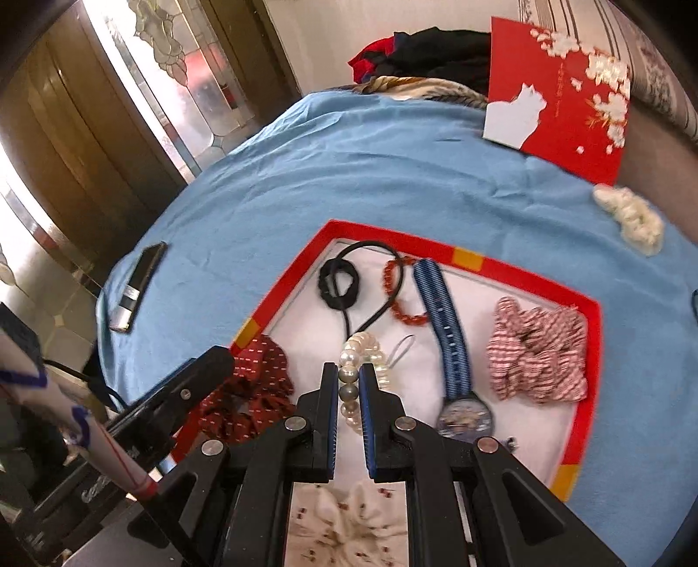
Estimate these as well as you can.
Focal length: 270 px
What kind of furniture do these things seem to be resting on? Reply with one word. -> Bed
The striped pink scrunchie near (537, 349) — depth (cm)? -> 14.5
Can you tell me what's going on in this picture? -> A black gripper reaches over a red-rimmed tray of scrunchies, hair ties, beaded jewellery and a watch, set on a blue cloth.
Distance of the white spotted scrunchie near (349, 524) from the lens (cm)? -> 11.5
Range to the blue-strap watch near (454, 349) (cm)? -> 16.6
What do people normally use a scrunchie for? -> It is used to tie back or hold hair in place.
Distance of the point at (330, 165) from the lens (cm)? -> 36.6
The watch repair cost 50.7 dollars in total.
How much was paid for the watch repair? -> 50.7 dollars
